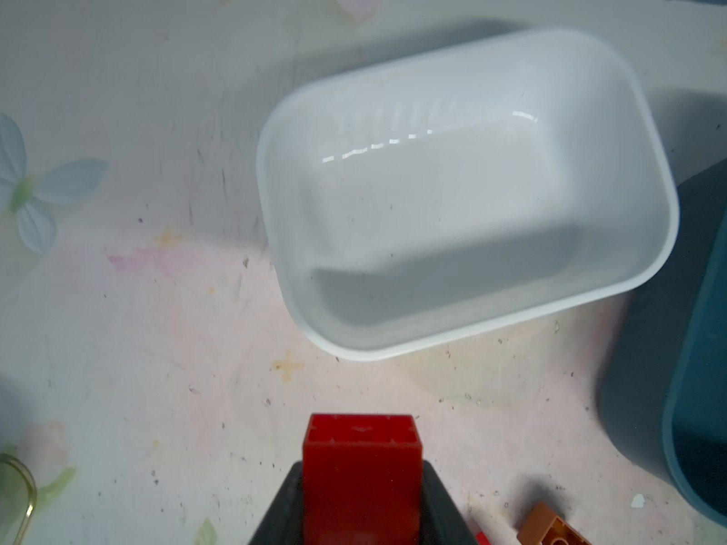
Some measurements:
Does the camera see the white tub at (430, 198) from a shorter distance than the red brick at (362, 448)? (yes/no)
no
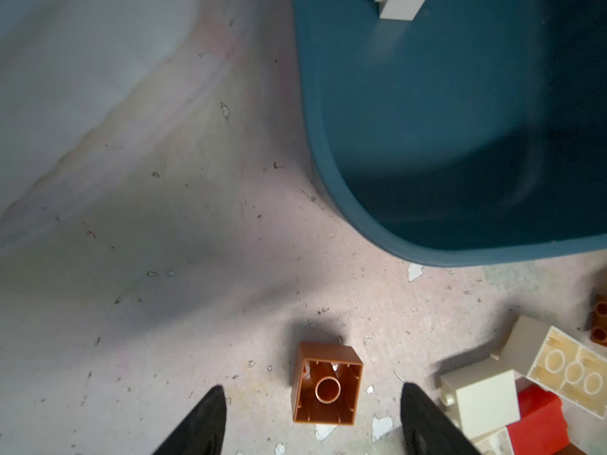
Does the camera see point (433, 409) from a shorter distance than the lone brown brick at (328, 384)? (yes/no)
yes
